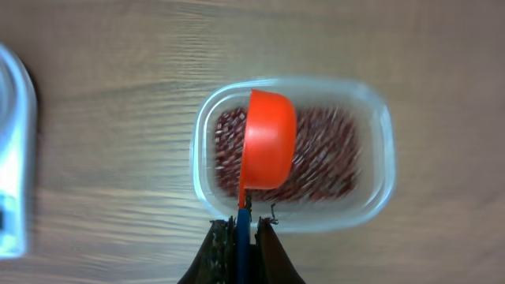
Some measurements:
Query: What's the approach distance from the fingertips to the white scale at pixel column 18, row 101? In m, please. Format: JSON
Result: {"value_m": 0.174}
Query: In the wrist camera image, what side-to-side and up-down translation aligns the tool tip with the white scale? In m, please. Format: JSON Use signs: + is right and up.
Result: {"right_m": -0.233, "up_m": 0.002}
